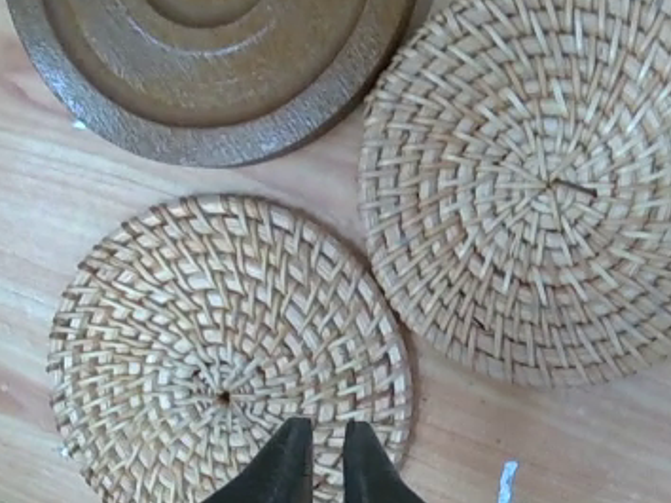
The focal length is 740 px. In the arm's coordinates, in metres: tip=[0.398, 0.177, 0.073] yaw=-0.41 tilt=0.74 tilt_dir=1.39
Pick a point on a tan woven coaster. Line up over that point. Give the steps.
Tan woven coaster: at (567, 167)
Spot straight below the gripper: (374, 386)
Offset right in the picture ≈ 0.048 m
Offset up in the picture ≈ 0.057 m
Picture right, in the arm's axes = (cos(yaw), sin(yaw)) = (cos(-0.41), sin(-0.41)) = (0.917, -0.399)
Picture up, in the arm's axes = (-sin(yaw), cos(yaw)) = (0.399, 0.917)
Move = offset right × picture right + offset up × picture up = 0.048 × (0.917, -0.399) + 0.057 × (0.399, 0.917) = (0.067, 0.033) m
New position = tip + move = (0.398, 0.177) + (0.067, 0.033) = (0.465, 0.210) m
Distance to move = √(0.067² + 0.033²) = 0.075 m
Already lined up (within 0.02 m)? 0.075 ≥ 0.02, so no
